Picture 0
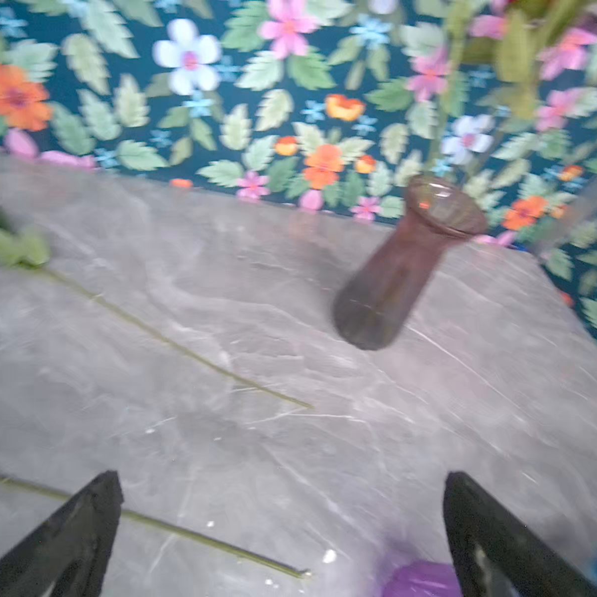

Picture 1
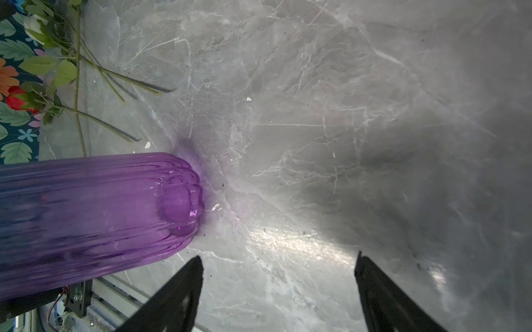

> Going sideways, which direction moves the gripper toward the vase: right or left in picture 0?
Right.
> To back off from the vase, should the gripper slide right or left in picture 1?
Right.
